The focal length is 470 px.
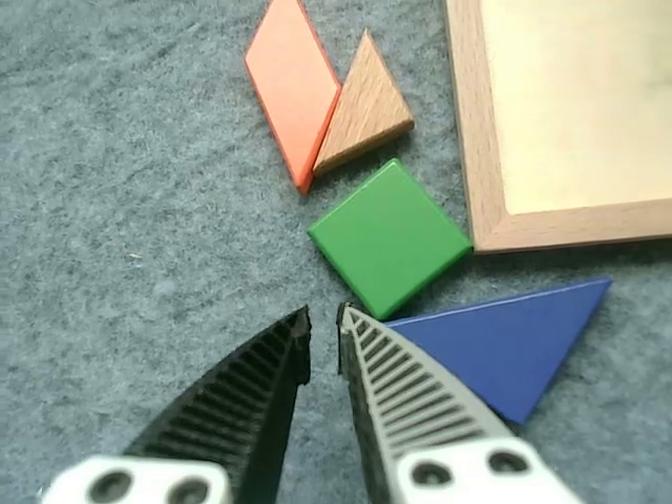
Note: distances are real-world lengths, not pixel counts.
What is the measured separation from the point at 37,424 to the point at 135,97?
0.118m

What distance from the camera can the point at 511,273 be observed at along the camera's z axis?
14.0cm

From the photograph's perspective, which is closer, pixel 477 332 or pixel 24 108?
pixel 477 332

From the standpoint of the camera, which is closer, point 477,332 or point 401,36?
point 477,332

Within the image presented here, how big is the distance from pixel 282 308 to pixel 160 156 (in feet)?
0.228

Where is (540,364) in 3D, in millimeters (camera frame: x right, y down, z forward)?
(54, 30, 126)

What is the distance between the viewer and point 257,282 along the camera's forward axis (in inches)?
6.02

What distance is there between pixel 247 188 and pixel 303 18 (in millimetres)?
58

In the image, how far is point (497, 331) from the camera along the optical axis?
129mm

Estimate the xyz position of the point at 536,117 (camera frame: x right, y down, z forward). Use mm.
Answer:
(60, -41, 143)

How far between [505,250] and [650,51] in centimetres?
7.4

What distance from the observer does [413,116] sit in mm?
153

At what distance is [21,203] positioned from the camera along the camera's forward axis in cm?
17.4

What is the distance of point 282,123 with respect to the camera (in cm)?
14.9

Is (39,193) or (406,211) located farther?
(39,193)

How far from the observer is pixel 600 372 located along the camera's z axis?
0.131 meters

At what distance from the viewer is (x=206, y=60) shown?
0.169 m
